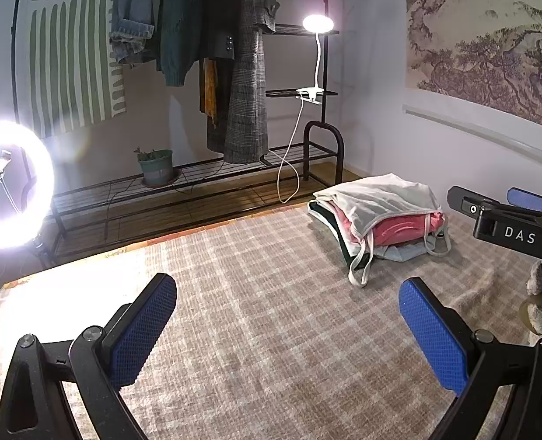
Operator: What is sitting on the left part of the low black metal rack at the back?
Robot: It is a small potted plant.
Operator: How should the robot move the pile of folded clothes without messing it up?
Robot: Support it from underneath and lift slowly
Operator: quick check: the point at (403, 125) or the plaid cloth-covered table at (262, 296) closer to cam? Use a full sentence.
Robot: In the depth comparison of the point at (403, 125) and the plaid cloth-covered table at (262, 296), the closer one is the plaid cloth-covered table at (262, 296).
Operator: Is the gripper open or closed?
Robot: Open
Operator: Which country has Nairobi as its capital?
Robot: Kenya
